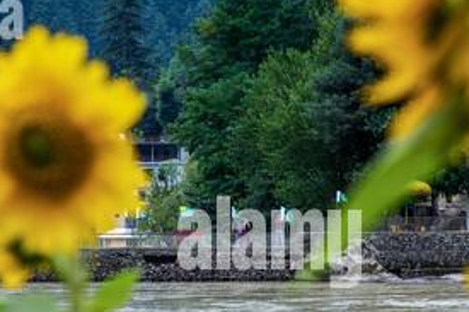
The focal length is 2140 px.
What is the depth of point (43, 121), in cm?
161.8
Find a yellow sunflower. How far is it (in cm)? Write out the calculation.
Location: (48, 142)
Edges: (26, 34), (72, 251)
Size in the image = √((72 - 26)² + (251 - 34)²) = 222 px
Real size ≈ 16.7 cm
Distance from the camera = focal length · real size / size in the image = 2140 · 16.7 / 222 = 161.0 cm
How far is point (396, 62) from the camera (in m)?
1.47
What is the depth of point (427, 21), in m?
1.46
